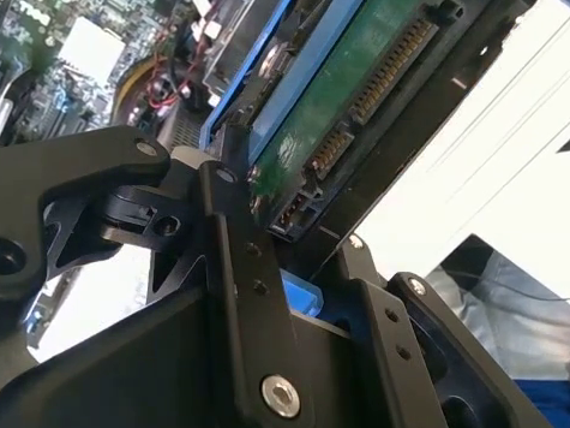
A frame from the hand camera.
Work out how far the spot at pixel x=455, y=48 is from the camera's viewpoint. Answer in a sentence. From the lens, the spot at pixel x=455, y=48 is about 9.9 cm away.
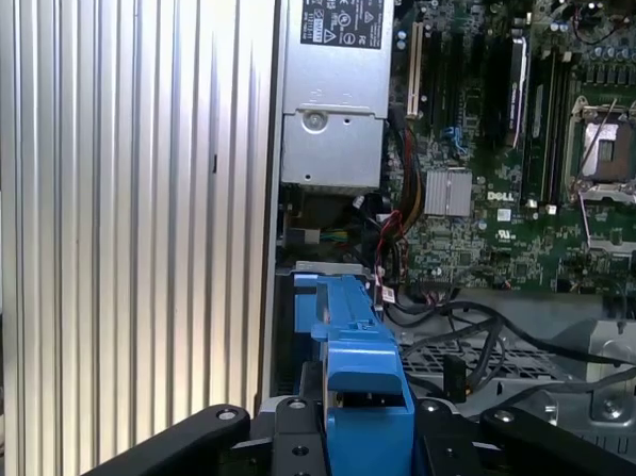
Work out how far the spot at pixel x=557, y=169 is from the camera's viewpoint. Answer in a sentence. From the lens, the spot at pixel x=557, y=169 is about 41.6 cm away.
